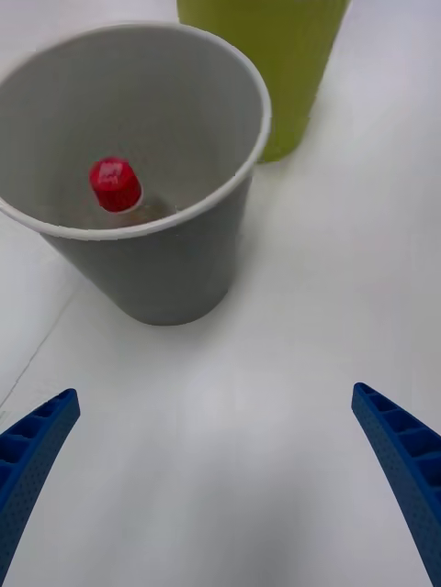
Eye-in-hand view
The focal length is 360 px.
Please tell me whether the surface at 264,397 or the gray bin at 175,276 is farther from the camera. the surface at 264,397
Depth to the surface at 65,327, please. 42.5 cm
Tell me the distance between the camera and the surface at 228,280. 39.8 cm
